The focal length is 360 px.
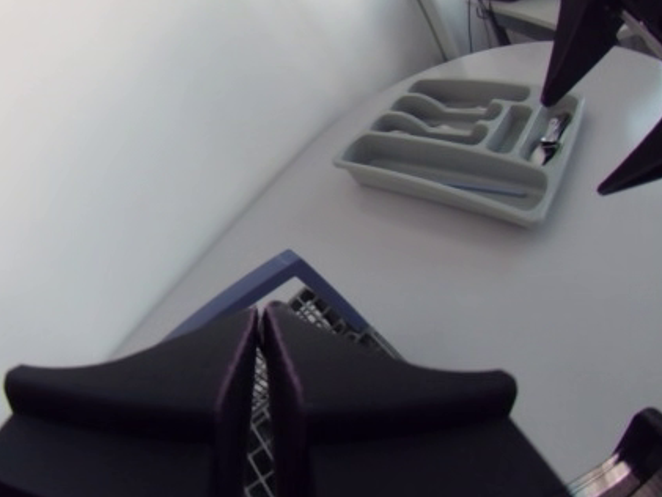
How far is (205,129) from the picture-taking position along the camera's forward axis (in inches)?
25.95

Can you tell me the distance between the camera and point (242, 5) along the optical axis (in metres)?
0.641

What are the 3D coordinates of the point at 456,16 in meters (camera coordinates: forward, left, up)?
(1.065, -0.513, 0.830)

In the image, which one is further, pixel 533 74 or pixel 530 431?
pixel 533 74

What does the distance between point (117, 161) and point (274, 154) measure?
1.163 ft

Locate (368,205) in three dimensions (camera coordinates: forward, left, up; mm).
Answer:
(560, -61, 67)

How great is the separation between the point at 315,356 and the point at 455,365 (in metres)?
0.304

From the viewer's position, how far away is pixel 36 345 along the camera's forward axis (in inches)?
19.67

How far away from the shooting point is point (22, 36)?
35.8 cm

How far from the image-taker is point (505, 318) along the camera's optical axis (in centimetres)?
32.9

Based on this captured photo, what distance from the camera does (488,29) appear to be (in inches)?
44.53

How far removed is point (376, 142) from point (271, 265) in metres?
0.450

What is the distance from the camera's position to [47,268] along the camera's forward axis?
49.8cm

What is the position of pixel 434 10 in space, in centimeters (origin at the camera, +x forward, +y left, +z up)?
(71.7, -28.8, 57.2)

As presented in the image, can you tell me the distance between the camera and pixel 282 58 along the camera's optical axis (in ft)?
2.436

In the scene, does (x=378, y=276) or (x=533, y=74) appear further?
(x=533, y=74)

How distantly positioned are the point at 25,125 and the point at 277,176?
1.775ft

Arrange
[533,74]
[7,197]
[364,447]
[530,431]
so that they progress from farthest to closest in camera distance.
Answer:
[533,74]
[7,197]
[530,431]
[364,447]

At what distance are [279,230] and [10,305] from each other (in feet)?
1.772

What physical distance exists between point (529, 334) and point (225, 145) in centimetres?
64.5

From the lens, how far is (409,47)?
41.44 inches

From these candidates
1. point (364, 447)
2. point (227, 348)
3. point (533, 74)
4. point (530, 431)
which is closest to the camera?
point (364, 447)

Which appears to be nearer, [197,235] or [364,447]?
[364,447]
